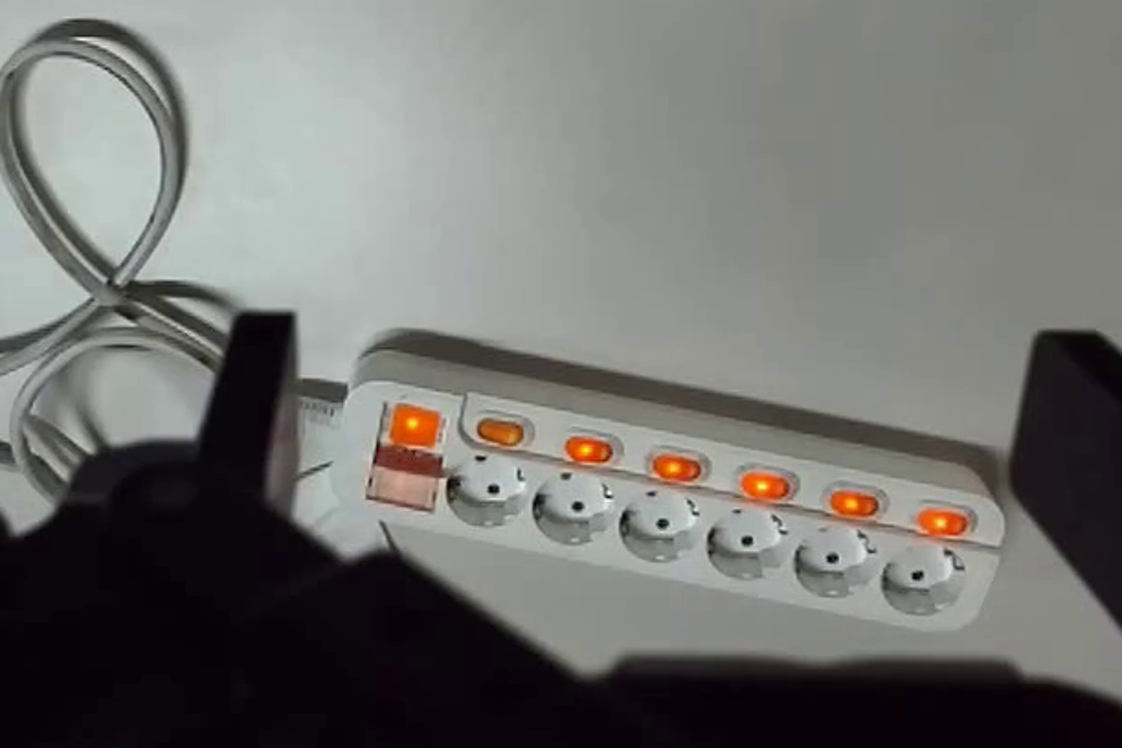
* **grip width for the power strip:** 8.9 centimeters
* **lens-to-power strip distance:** 63.8 centimeters
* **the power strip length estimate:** 31.4 centimeters
